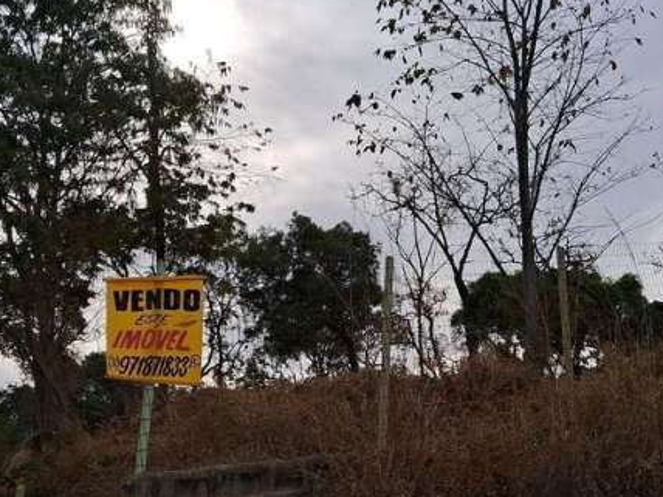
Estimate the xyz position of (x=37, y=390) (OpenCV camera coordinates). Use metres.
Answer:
(-5.29, 2.57, 19.16)

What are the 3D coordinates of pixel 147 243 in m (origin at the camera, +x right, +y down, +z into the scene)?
(-3.43, -0.09, 20.01)

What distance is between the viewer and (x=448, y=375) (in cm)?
1177

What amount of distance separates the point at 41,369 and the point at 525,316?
9.17m

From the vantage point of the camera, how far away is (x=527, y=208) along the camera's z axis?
1495cm

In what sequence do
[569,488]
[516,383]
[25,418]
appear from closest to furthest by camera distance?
1. [569,488]
2. [516,383]
3. [25,418]

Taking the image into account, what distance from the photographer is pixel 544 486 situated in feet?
27.0

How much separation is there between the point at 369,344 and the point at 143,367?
200 inches

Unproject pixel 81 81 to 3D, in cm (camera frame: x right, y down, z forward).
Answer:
(-450, -301, 1930)

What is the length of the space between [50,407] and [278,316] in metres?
9.59

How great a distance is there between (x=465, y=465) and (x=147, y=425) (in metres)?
2.59

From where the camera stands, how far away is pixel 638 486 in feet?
26.2

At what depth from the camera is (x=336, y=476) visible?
8.95m

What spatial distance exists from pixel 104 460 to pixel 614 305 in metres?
6.07

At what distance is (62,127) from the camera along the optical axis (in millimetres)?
18907

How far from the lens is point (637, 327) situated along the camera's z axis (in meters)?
11.5

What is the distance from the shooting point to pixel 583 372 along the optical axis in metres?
10.4

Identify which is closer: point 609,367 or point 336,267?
point 609,367

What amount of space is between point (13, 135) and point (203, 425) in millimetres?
8932

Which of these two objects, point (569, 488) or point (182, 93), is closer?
point (569, 488)

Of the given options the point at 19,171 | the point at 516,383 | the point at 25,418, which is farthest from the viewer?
the point at 25,418

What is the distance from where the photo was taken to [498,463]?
8782 millimetres

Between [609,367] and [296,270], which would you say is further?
[296,270]
